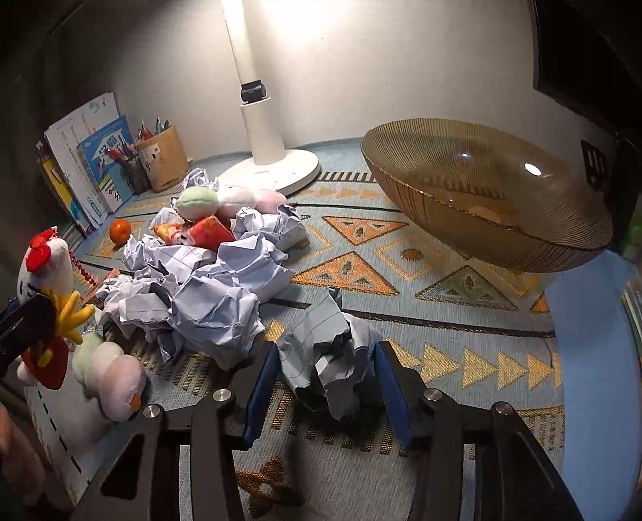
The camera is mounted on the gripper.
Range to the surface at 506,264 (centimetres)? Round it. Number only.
14

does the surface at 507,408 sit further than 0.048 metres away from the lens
yes

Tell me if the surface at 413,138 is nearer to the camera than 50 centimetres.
yes

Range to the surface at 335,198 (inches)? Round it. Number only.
11

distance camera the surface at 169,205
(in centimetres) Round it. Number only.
35

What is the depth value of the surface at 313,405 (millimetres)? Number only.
116

